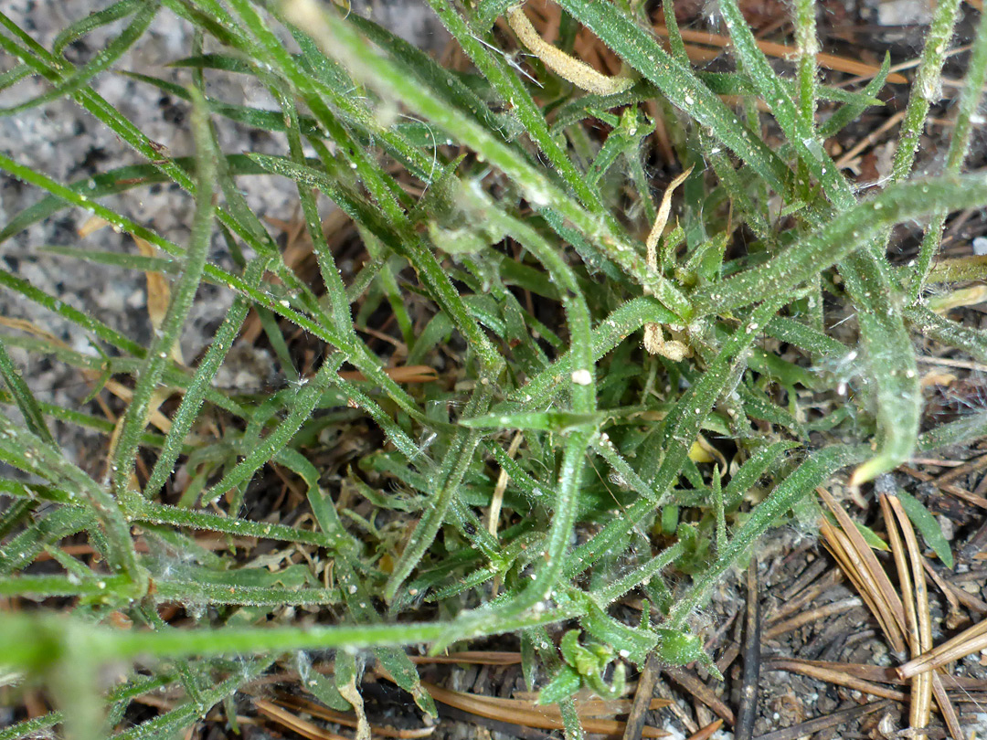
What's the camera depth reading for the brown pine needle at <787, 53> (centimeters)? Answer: About 16.8cm from the camera.
